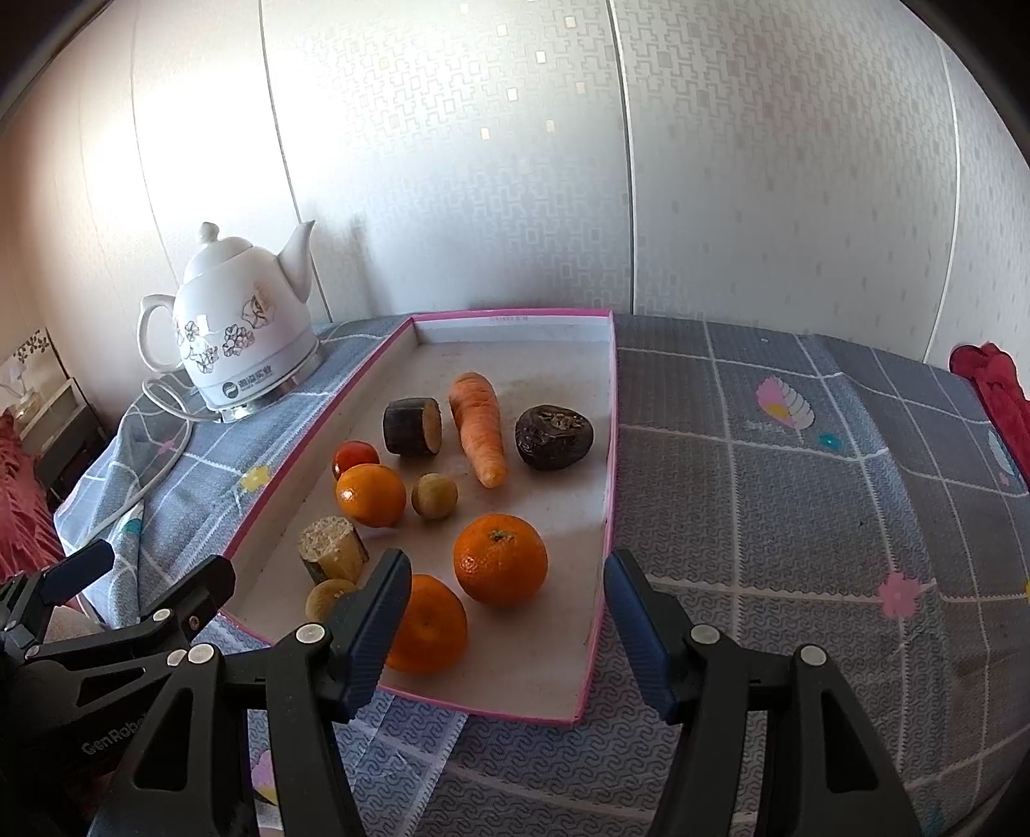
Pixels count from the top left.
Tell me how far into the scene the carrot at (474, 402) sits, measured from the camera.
About 23.7 centimetres.

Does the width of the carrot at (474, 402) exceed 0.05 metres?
No.

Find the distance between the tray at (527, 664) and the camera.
That's 14.2 centimetres.

